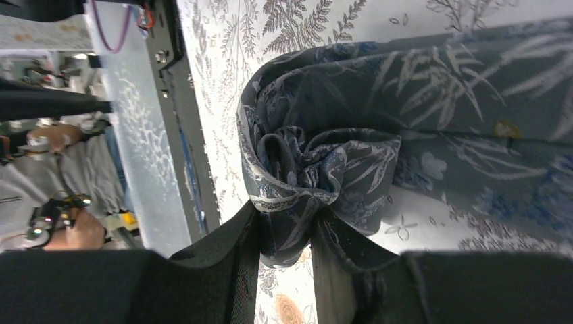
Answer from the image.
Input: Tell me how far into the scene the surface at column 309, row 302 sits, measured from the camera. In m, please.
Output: About 0.243 m
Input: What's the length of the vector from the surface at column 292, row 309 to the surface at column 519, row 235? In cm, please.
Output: About 20.5 cm
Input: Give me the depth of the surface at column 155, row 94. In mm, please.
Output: About 419 mm
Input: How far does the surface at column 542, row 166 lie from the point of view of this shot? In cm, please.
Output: About 10.4 cm
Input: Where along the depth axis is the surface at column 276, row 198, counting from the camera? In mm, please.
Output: About 107 mm
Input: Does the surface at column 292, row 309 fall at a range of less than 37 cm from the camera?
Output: Yes
